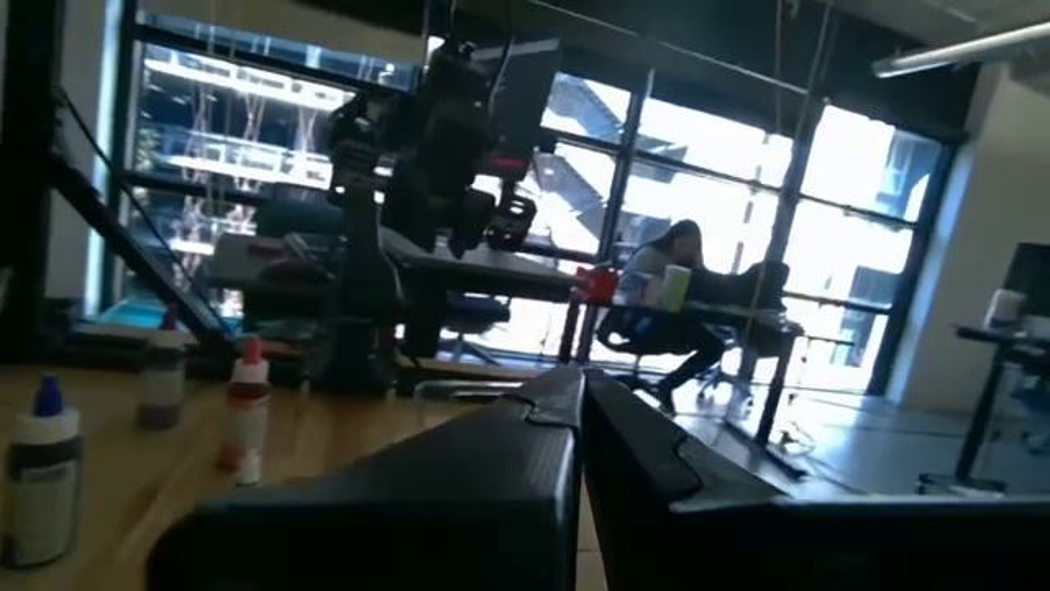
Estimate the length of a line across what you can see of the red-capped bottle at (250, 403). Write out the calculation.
Real size ~ 3.4 cm
Opposite edges: (227, 401), (267, 406)
Apparent size = sqrt((267 - 227)**2 + (406 - 401)**2) = 40 px
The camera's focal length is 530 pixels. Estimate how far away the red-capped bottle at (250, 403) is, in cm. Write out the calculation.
Distance from the camera = focal length * real size / apparent size = 530 * 3.4 / 40 = 45.0 cm
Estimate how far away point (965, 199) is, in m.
4.088
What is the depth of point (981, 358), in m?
4.249
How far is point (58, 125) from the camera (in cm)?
56.6
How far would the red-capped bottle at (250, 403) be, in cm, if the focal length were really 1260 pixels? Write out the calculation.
Distance from the camera = focal length * real size / apparent size = 1260 * 3.4 / 40 = 107.1 cm
